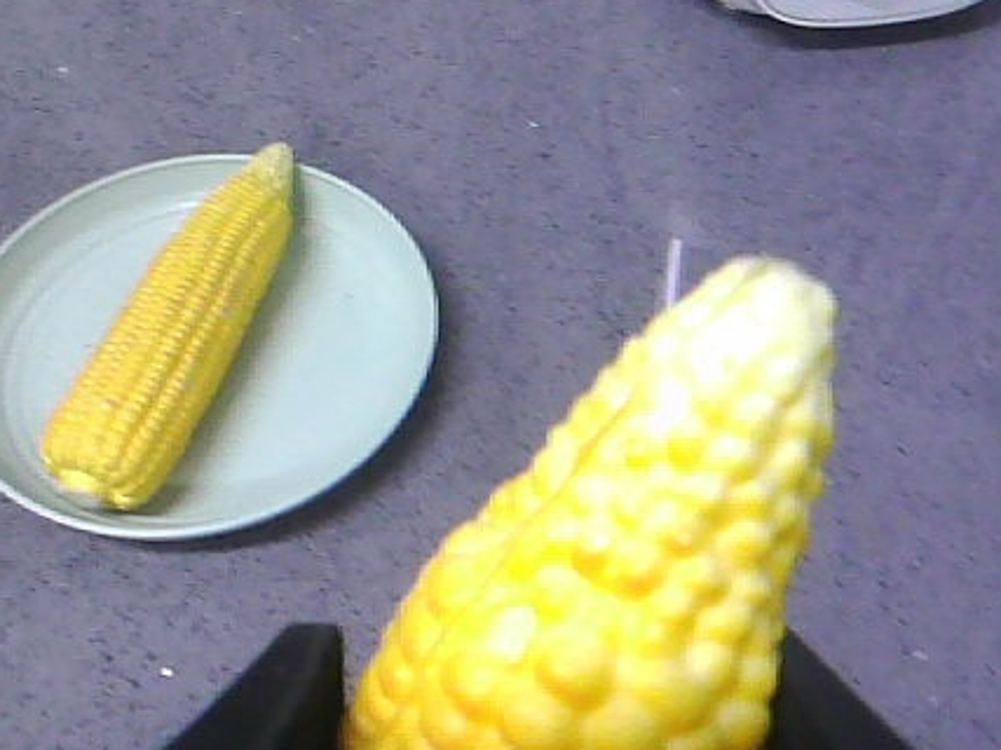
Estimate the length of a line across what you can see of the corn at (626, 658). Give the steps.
True size: about 3.5 cm
Opposite edges: (400, 610), (772, 690)
Apparent size = sqrt((772 - 400)^2 + (690 - 610)^2) = 381 px
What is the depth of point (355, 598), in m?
0.44
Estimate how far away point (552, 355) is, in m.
0.50
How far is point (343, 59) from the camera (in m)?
0.61
